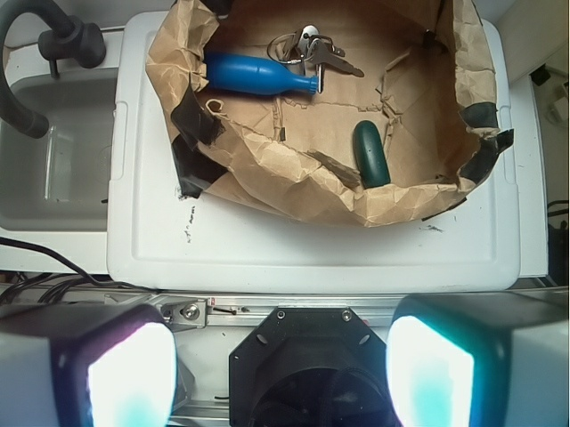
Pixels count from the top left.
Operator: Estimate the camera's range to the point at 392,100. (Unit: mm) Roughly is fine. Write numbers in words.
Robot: Three hundred twelve millimetres.
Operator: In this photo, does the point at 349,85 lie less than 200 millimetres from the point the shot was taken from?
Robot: No.
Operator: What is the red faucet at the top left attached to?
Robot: The faucet at the top left is dark grey or black, not red, and it stands by a grey sink.
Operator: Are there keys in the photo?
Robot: Yes, there are.
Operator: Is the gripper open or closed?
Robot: It is open.
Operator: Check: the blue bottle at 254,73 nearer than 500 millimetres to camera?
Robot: Yes.
